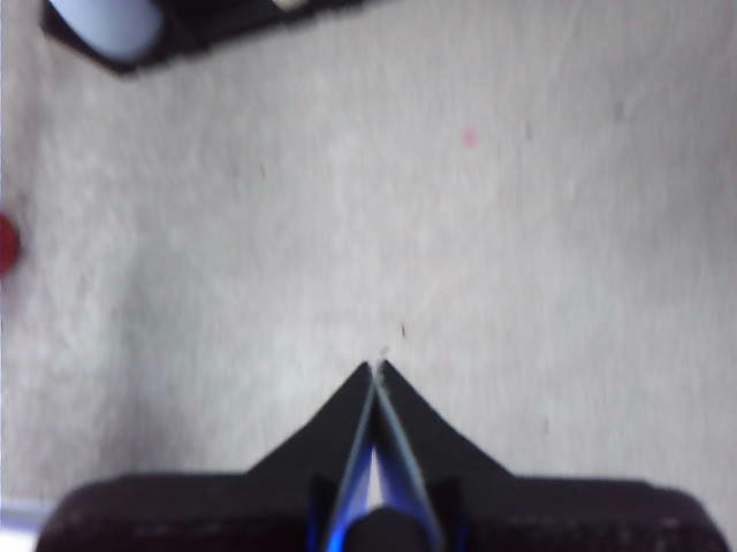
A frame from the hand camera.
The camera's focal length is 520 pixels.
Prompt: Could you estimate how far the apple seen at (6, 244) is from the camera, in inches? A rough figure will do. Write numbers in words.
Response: Nineteen inches

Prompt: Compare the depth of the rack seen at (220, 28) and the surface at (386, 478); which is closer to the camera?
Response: The surface at (386, 478)

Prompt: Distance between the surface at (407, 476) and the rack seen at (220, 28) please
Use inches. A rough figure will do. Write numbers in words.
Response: Sixteen inches

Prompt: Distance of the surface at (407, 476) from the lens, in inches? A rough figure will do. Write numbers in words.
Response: Three inches

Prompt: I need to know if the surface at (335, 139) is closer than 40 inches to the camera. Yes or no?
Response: Yes

